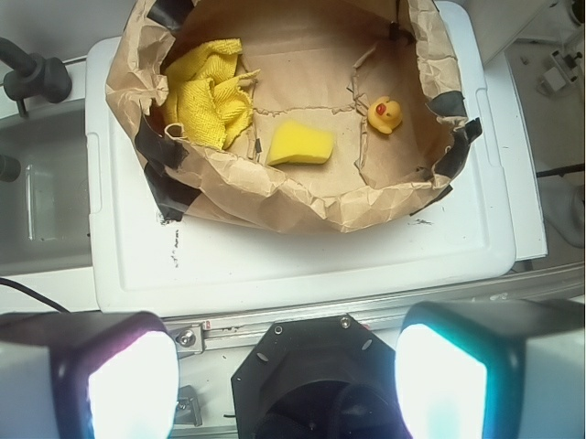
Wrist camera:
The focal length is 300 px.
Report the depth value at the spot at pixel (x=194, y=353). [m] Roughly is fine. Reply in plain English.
The spot at pixel (x=194, y=353) appears at a camera distance of 0.29 m.
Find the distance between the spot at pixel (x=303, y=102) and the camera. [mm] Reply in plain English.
Measured from the camera, the spot at pixel (x=303, y=102) is 302 mm away.
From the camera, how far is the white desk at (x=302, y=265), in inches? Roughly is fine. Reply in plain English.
Measured from the camera, the white desk at (x=302, y=265) is 11 in away.
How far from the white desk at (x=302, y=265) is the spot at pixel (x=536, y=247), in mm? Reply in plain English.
Between the spot at pixel (x=536, y=247) and the white desk at (x=302, y=265), the distance is 240 mm.
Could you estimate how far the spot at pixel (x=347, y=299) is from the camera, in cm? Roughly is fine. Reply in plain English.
In camera coordinates, the spot at pixel (x=347, y=299) has a depth of 29 cm.
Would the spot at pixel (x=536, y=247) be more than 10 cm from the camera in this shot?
Yep
